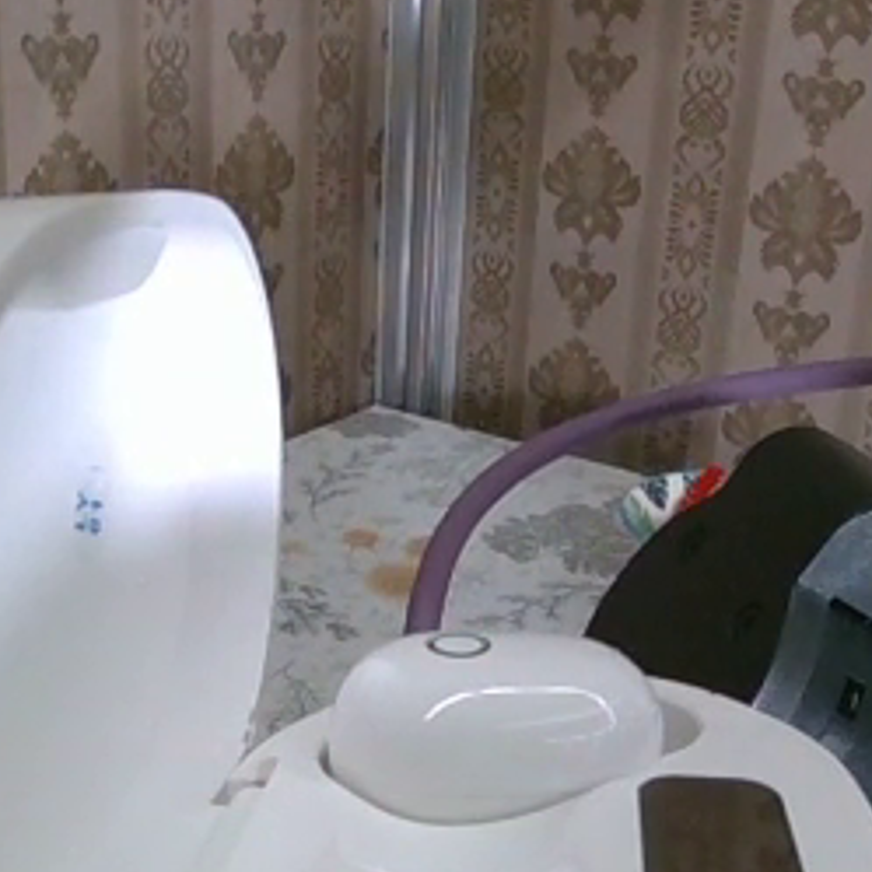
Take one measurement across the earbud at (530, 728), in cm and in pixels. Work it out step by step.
Real size ≈ 2.0 cm
Endpoints: (334, 728), (663, 728)
Size in the image = 663 − 334 = 329 px
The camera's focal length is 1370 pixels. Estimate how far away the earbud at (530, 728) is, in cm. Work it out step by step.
Depth = focal length × real size / size in the image = 1370 × 2.0 / 329 = 8.3 cm
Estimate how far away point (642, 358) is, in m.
0.879
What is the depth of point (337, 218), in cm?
86.9
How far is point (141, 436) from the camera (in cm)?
7.4
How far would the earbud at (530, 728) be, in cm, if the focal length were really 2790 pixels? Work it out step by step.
Depth = focal length × real size / size in the image = 2790 × 2.0 / 329 = 17.0 cm
